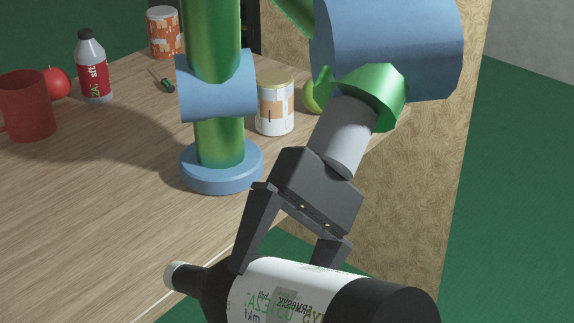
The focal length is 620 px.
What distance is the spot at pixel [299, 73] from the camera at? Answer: 1.4 m.
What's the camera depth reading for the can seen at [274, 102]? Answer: 1.1 m.
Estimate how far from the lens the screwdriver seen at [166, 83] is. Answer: 1.3 m.
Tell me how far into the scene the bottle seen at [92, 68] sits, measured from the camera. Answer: 1.2 m.
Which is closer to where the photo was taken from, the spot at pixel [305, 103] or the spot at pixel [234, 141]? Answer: The spot at pixel [234, 141].
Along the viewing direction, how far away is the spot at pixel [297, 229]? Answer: 2.2 m.
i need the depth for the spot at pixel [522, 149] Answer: 2.7 m.
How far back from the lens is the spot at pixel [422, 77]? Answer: 0.6 m.
